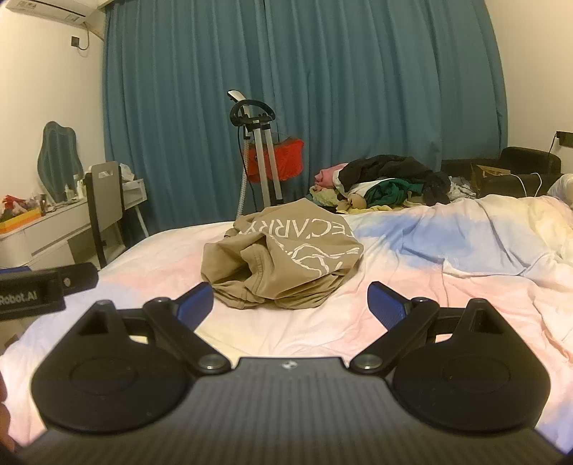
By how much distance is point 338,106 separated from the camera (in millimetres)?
1568

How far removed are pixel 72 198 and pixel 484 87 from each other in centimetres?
303.1

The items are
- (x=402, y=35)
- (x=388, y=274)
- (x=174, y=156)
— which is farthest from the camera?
(x=174, y=156)

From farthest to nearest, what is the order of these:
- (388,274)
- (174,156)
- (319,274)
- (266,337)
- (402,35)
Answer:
1. (174,156)
2. (402,35)
3. (388,274)
4. (319,274)
5. (266,337)

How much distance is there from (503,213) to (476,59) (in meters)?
1.648

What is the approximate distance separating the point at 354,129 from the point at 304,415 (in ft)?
5.718

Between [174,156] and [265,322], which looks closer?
[265,322]

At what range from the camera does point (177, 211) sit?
6.088 ft

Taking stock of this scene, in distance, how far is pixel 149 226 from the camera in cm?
188.3

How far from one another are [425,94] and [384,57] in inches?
14.41

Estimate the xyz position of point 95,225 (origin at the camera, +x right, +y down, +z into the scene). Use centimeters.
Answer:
(-101.7, 0.0, 110.7)

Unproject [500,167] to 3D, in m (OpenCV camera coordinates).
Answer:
(1.500, -0.417, 1.443)

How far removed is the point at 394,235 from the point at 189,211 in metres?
1.623

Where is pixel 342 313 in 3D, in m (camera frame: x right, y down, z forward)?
(0.072, 0.125, 0.361)

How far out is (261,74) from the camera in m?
1.502

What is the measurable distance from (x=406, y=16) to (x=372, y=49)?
1.324 ft

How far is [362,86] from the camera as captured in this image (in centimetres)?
150.5

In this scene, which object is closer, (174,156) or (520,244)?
(520,244)

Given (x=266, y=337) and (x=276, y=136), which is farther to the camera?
(x=276, y=136)

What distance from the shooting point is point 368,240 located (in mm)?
551

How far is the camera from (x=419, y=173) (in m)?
1.252

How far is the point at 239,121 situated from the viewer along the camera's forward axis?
1.044 m

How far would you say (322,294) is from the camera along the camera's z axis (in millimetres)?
391
